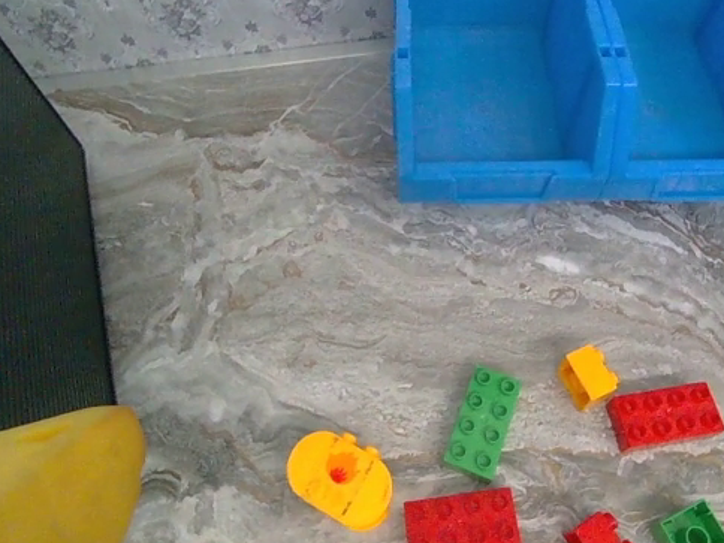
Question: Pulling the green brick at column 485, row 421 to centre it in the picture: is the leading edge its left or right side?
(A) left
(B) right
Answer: A

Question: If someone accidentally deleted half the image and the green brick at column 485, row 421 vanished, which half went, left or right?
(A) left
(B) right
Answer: B

